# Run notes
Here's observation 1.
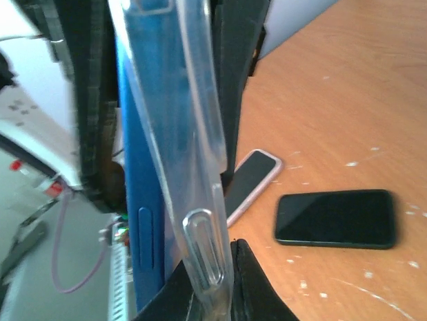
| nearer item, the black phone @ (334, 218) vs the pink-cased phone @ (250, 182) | the black phone |
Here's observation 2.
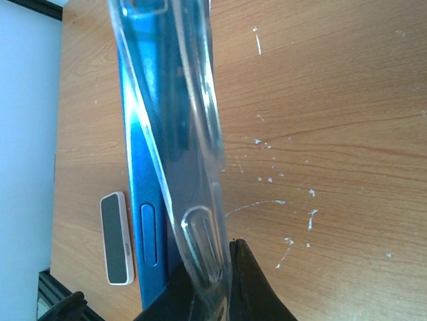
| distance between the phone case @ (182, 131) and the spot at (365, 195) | 20.6 centimetres |
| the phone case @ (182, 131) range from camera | 6.4 centimetres |
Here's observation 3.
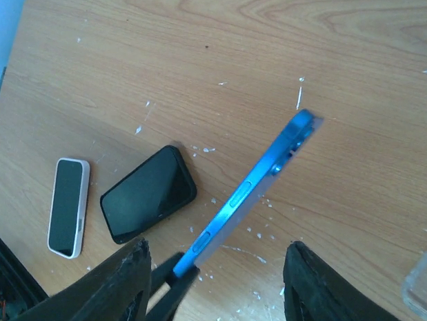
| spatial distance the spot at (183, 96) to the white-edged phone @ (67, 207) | 25.7 centimetres |
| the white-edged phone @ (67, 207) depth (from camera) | 42.1 centimetres |
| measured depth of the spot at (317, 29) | 26.6 centimetres |
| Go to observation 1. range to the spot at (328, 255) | 33.7 centimetres |
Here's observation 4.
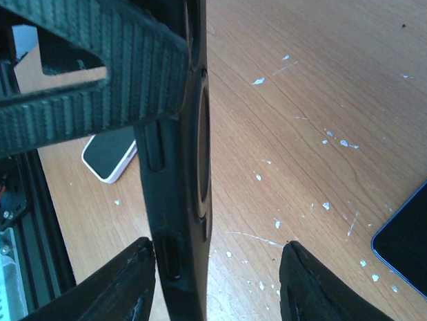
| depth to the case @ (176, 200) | 7.3 centimetres |
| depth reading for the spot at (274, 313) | 23.2 centimetres |
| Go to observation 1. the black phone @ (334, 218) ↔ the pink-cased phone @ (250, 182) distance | 15.0 centimetres |
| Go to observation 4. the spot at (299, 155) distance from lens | 25.9 centimetres |
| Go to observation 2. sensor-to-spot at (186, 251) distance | 7.0 centimetres |
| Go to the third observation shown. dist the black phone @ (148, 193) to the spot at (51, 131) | 26.0 centimetres |
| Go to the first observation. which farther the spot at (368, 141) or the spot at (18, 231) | the spot at (18, 231) |
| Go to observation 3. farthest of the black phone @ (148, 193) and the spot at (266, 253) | the black phone @ (148, 193) |
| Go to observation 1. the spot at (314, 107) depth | 50.2 centimetres |
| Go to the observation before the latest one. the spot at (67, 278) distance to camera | 43.3 centimetres |
